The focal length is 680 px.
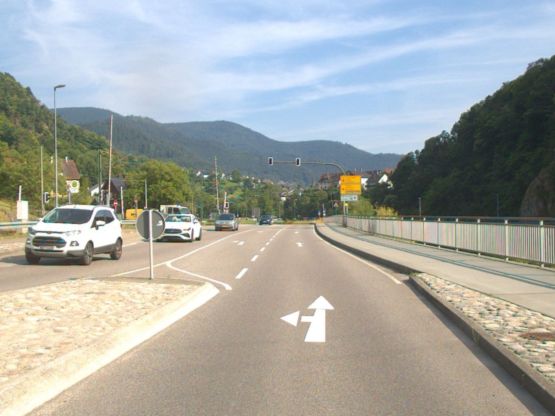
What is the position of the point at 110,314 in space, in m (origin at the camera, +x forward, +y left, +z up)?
(8.78, 2.16, -1.31)

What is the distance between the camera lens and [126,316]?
8.67 metres

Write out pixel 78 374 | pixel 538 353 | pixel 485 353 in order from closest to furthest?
pixel 78 374 → pixel 538 353 → pixel 485 353

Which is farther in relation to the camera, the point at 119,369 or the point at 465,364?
the point at 465,364

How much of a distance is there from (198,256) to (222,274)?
670cm

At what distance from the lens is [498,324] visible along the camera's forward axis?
29.0 ft

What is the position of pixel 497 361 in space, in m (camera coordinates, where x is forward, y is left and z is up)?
(7.24, -2.35, -1.56)

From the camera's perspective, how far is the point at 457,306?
10.5 metres

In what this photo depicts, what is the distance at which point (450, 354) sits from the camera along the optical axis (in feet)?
24.9

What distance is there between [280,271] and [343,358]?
425 inches

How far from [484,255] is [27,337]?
54.7 ft

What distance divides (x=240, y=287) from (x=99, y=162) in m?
57.4

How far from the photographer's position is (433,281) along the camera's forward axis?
46.6ft

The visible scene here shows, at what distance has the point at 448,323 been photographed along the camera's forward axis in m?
9.82

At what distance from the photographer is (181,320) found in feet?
31.2

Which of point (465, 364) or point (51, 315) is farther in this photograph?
point (51, 315)

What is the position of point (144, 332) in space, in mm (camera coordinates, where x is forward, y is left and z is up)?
(8197, 1610, -1439)

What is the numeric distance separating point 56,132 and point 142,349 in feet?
112

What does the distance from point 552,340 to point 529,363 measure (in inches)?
48.3

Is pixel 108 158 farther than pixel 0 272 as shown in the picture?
Yes

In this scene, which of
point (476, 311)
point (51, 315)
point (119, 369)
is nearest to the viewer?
point (119, 369)

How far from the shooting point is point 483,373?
6.68 m

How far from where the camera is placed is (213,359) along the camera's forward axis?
7184mm
